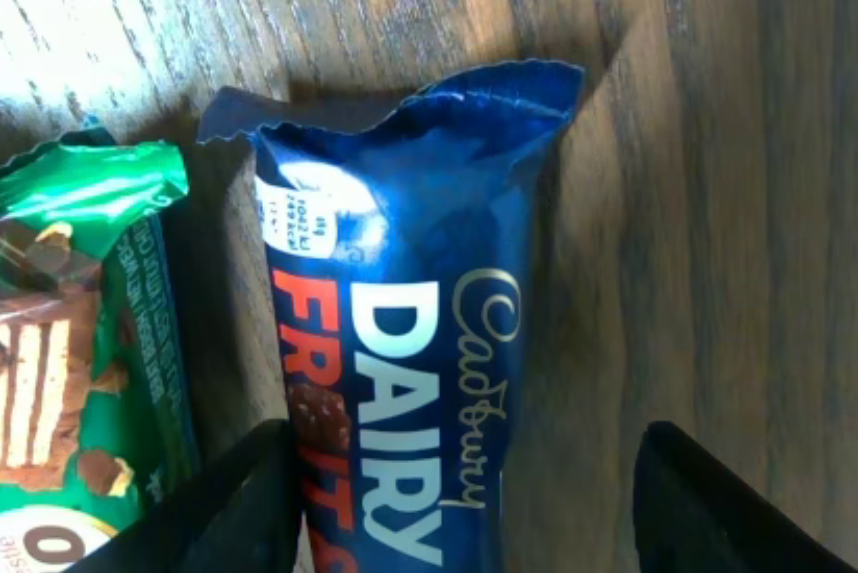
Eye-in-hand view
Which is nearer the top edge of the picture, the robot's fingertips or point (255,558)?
The robot's fingertips are closer to the top edge than point (255,558).
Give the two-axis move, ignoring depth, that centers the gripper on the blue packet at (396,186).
Pointing the fingers straight at the blue packet at (396,186) calls for a shift of 0.6 cm to the left and 4.5 cm up.
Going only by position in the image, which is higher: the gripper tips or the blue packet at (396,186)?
In the image, the blue packet at (396,186) appears higher than the gripper tips.
